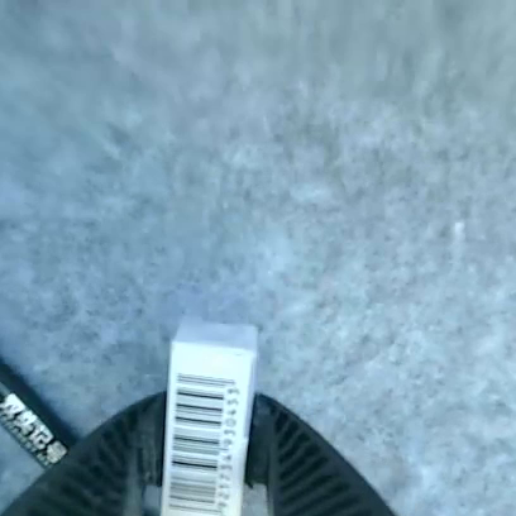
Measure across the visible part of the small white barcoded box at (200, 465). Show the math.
Actual span ≈ 1.7 cm
Edges: (163, 463), (244, 468)
Apparent span = √((244 - 163)² + (468 - 463)²) = 81 px
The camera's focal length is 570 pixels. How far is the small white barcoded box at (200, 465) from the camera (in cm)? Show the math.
Distance = focal length · actual span / apparent span = 570 · 1.7 / 81 = 12.0 cm
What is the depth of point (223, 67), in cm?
11.5
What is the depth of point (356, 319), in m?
0.13
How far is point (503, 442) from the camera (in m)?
0.14
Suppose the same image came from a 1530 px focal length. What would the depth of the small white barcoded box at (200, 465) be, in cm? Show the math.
Distance = focal length · actual span / apparent span = 1530 · 1.7 / 81 = 32.1 cm
